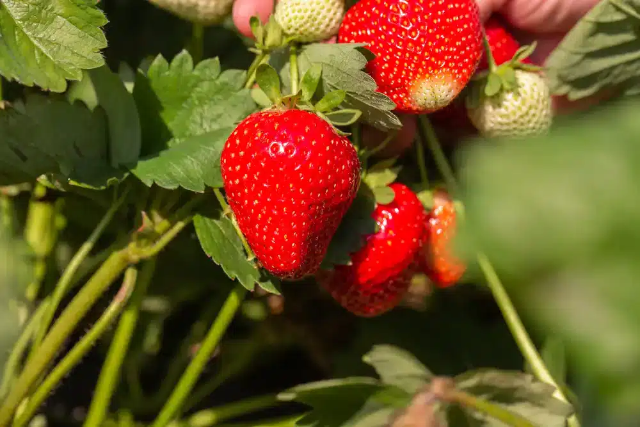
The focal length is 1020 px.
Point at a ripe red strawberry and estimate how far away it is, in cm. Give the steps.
Position in the image: (288, 186)
Opposite edges: (283, 111), (295, 278)
Apparent span = √((295 - 283)² + (278 - 111)²) = 167 px
Actual span ≈ 4.0 cm
Distance = focal length · actual span / apparent span = 1020 · 4.0 / 167 = 24.4 cm
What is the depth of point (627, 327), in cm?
16.0
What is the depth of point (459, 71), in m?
0.265
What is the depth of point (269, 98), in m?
0.257
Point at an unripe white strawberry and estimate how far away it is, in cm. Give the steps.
Position in the image: (515, 109)
Opposite edges: (473, 125), (550, 95)
Apparent span = √((550 - 473)² + (125 - 95)²) = 83 px
Actual span ≈ 2.3 cm
Distance = focal length · actual span / apparent span = 1020 · 2.3 / 83 = 28.3 cm
